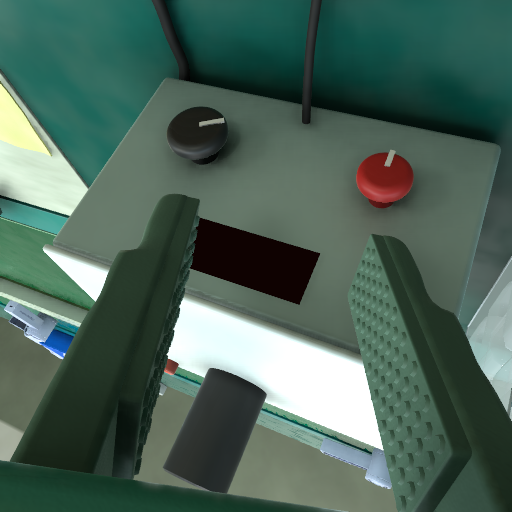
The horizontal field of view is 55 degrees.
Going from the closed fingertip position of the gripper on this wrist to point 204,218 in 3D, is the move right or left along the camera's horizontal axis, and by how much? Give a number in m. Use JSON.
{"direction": "left", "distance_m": 0.029}

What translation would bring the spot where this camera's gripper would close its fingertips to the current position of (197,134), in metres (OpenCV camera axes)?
(-0.032, -0.046, 0.066)

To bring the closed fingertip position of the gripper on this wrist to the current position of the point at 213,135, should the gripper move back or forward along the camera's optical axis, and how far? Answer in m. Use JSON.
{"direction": "forward", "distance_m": 0.065}

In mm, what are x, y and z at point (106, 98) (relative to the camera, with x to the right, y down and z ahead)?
(-97, -102, 315)

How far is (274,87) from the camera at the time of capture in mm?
247

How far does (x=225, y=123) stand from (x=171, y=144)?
0.026 meters

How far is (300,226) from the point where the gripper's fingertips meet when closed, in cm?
5.9

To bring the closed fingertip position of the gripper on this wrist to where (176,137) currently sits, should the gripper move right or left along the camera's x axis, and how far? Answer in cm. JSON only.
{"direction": "left", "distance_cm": 4.1}

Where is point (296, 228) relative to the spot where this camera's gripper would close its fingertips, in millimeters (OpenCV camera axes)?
(11, -4, 57)

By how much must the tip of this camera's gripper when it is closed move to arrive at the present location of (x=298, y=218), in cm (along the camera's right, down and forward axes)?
(1.2, -0.9, 6.0)

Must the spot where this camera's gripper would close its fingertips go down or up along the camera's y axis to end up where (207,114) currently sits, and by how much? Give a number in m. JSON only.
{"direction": "up", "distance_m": 0.056}

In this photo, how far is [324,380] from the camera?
0.688 feet

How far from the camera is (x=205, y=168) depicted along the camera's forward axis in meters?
0.226

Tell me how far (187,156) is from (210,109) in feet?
0.083

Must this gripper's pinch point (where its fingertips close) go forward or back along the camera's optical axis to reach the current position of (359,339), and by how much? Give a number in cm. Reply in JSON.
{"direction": "back", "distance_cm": 2.0}

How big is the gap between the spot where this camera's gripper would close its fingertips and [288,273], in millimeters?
50

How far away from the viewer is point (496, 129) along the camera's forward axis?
21.4cm

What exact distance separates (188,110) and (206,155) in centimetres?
2.5

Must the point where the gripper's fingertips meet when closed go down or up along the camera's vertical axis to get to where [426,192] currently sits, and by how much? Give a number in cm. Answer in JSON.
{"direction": "up", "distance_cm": 1.9}

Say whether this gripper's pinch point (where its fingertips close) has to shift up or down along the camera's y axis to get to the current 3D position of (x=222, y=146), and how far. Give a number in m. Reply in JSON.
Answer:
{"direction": "up", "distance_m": 0.041}
